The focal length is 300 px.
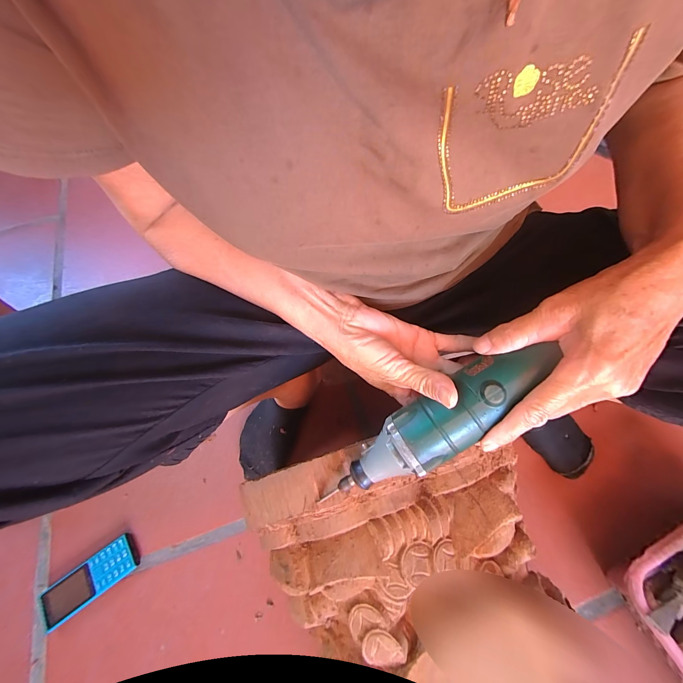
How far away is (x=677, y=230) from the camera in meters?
0.184

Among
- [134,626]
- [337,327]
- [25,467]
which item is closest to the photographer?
[25,467]

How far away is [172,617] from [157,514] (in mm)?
134

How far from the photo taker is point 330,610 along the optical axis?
0.267m

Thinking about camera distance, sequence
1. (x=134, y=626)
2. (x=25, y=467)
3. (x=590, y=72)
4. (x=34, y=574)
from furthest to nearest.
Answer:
(x=34, y=574), (x=134, y=626), (x=25, y=467), (x=590, y=72)

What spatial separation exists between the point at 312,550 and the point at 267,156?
314mm

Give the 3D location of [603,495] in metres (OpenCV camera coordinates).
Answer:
(0.397, 0.234, 0.458)

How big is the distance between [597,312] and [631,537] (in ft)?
1.500

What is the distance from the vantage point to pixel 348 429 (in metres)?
0.504

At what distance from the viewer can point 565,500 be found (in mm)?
455

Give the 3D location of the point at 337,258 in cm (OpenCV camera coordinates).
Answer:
(-0.3, -6.7, 24.6)

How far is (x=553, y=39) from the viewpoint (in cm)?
12.4

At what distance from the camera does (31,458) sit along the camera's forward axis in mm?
166

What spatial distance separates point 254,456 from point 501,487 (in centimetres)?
34.4

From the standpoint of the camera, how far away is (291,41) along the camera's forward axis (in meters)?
0.123

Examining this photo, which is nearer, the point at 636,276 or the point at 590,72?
the point at 590,72

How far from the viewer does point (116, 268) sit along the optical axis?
0.670 m

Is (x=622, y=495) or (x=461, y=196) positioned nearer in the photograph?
(x=461, y=196)

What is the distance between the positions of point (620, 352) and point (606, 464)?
42.9 centimetres

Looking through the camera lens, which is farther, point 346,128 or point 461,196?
point 461,196

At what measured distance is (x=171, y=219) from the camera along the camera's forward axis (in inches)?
10.59

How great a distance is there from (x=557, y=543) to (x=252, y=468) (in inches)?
17.93

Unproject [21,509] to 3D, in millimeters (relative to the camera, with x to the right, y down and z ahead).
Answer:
(-176, 92, 166)
